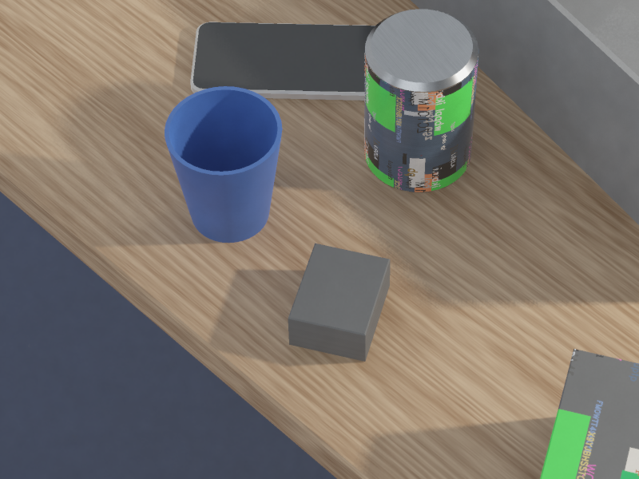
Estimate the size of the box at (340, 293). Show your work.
True size ≈ 6.8 cm
Endpoints: (327, 352), (350, 251)
Apparent size = √((350 − 327)² + (352 − 251)²) = 104 px
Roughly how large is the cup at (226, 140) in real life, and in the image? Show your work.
True size ≈ 10.2 cm
Endpoints: (209, 88), (257, 232)
Apparent size = √((257 − 209)² + (232 − 88)²) = 152 px
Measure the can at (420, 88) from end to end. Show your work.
True size ≈ 12.6 cm
Endpoints: (417, 192), (423, 9)
Apparent size = √((423 − 417)² + (192 − 9)²) = 183 px
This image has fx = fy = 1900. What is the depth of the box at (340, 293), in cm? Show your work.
Distance from the camera = focal length × true size ÷ apparent size = 1900 × 6.8 ÷ 104 = 124.2 cm
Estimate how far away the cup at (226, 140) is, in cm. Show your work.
Distance from the camera = focal length × true size ÷ apparent size = 1900 × 10.2 ÷ 152 = 127.5 cm
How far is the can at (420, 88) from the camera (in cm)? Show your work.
Distance from the camera = focal length × true size ÷ apparent size = 1900 × 12.6 ÷ 183 = 130.8 cm
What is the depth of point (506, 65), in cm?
133.1
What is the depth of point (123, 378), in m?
2.14
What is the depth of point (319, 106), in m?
1.35
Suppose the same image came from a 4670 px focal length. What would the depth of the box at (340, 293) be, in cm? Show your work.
Distance from the camera = focal length × true size ÷ apparent size = 4670 × 6.8 ÷ 104 = 305.3 cm
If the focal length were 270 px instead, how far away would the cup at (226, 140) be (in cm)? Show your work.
Distance from the camera = focal length × true size ÷ apparent size = 270 × 10.2 ÷ 152 = 18.1 cm
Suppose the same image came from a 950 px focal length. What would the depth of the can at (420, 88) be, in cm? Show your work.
Distance from the camera = focal length × true size ÷ apparent size = 950 × 12.6 ÷ 183 = 65.4 cm
